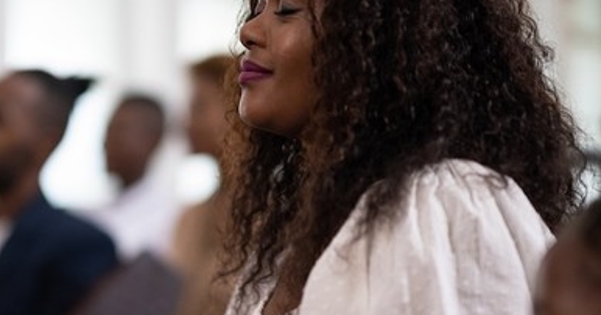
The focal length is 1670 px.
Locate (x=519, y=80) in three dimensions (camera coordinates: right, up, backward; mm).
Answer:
(249, 88, -1937)

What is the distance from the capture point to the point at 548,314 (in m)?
1.21

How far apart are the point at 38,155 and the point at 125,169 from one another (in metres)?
1.72

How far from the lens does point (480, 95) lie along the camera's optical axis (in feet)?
6.29

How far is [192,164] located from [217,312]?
21.9ft

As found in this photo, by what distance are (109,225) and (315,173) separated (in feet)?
15.3

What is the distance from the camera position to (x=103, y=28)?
28.9ft

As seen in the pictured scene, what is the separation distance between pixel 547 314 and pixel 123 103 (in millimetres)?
5836

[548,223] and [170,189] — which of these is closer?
[548,223]

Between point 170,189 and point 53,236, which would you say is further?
point 170,189

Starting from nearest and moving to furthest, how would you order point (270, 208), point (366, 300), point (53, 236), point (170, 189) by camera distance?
point (366, 300) < point (270, 208) < point (53, 236) < point (170, 189)

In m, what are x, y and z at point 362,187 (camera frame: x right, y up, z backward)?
(0.07, -0.03, -1.84)

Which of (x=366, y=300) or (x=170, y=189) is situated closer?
(x=366, y=300)

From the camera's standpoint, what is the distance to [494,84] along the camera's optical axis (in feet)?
6.33

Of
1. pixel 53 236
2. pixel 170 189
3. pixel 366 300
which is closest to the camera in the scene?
pixel 366 300

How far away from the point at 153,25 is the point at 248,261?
22.1ft

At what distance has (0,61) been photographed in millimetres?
8036

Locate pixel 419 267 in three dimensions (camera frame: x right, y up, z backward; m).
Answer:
(0.12, -0.11, -1.72)

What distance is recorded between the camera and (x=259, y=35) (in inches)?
77.4

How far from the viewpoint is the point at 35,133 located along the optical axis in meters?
5.12

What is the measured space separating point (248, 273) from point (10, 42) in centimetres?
645

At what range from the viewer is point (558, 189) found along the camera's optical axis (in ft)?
6.35

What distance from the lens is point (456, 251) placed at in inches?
68.9
